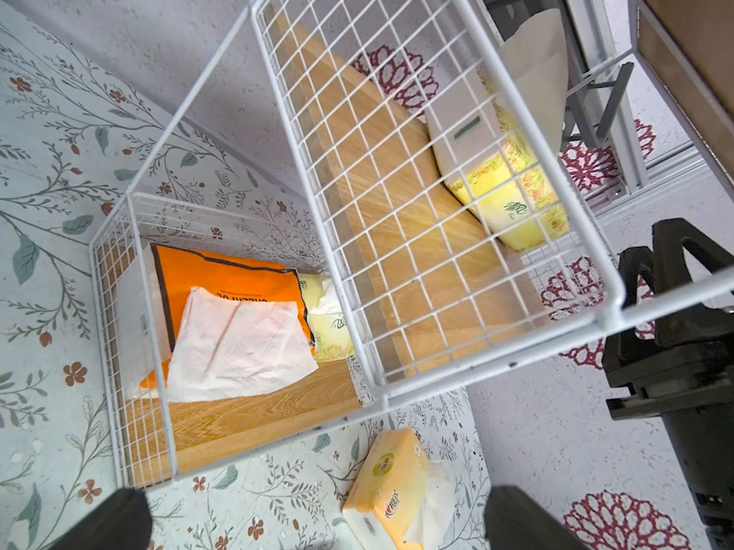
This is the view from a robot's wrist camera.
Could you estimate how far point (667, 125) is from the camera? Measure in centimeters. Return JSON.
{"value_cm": 68.0}

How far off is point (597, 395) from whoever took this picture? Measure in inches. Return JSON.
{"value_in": 28.2}

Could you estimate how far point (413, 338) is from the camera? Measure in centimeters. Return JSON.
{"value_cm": 15.2}

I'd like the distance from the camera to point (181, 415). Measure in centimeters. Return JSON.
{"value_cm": 28.8}

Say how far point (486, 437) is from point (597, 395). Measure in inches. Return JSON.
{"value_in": 8.6}

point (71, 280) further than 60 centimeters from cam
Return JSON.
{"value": false}

